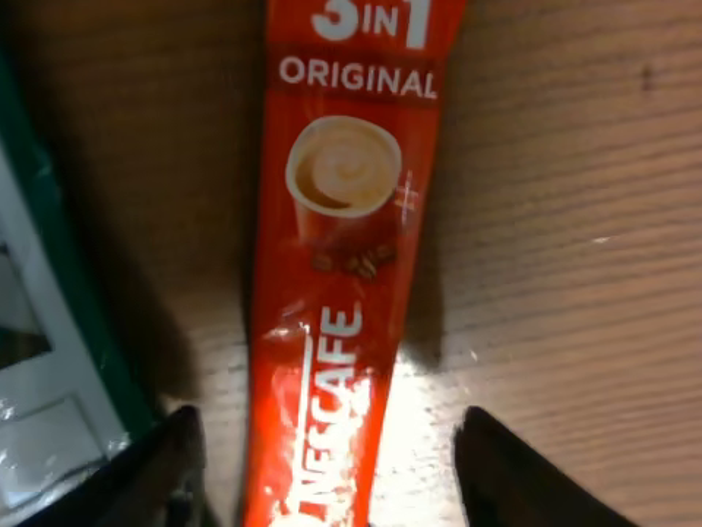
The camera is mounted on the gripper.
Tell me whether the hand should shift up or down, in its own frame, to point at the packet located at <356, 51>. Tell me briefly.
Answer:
You'd move up.
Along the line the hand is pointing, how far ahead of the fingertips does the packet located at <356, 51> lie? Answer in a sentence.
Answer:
The along-axis distance from the fingertips to the packet located at <356, 51> works out to 0.3 in.
